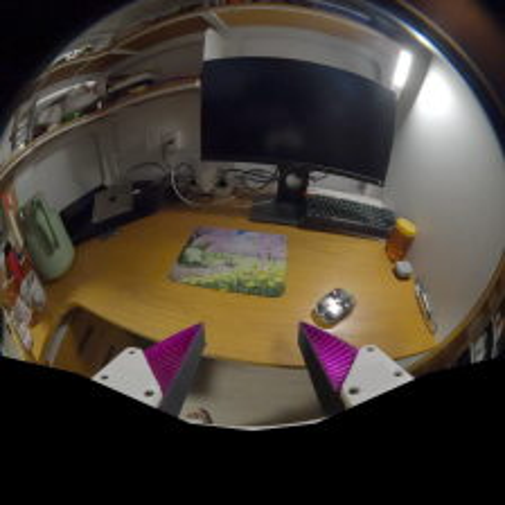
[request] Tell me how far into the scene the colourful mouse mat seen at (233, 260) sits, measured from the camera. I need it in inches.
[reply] ~18.7 inches.
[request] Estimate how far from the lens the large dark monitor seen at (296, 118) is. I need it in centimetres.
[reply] ~41.7 centimetres.
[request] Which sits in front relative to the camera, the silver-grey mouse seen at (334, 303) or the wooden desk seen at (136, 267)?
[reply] The silver-grey mouse.
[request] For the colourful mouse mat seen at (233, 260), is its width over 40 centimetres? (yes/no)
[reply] No.
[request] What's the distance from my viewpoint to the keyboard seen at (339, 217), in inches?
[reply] ~22.1 inches.
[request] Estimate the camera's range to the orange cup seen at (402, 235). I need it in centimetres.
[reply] ~44.9 centimetres.
